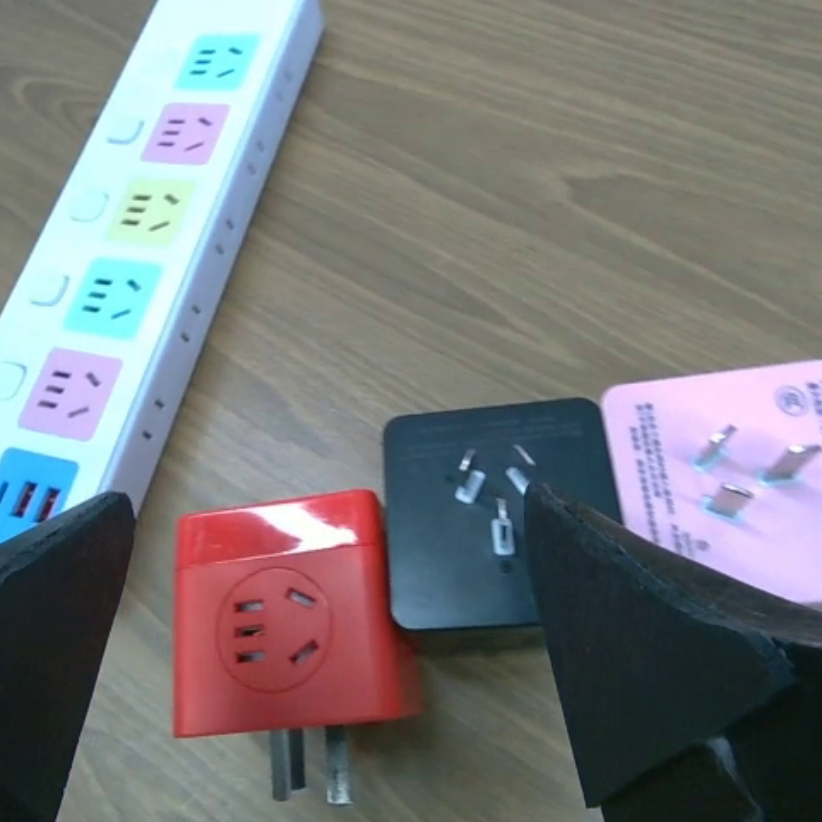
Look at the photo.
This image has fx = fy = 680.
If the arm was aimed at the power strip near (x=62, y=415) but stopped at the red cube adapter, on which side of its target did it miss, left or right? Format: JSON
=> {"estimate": "right"}
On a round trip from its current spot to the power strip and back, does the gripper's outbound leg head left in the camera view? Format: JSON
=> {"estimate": "yes"}
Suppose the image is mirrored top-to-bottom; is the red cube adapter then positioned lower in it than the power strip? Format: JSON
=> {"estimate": "no"}
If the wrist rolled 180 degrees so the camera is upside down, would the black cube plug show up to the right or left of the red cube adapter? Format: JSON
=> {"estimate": "left"}
